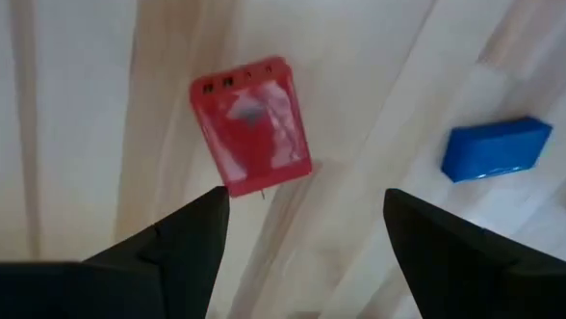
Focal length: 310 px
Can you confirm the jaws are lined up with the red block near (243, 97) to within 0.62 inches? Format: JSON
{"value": false}
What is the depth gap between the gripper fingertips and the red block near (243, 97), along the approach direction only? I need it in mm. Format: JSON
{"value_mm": 35}
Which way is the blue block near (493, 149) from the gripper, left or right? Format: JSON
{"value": "right"}
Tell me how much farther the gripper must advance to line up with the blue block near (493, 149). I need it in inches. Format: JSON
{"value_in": 3.5}
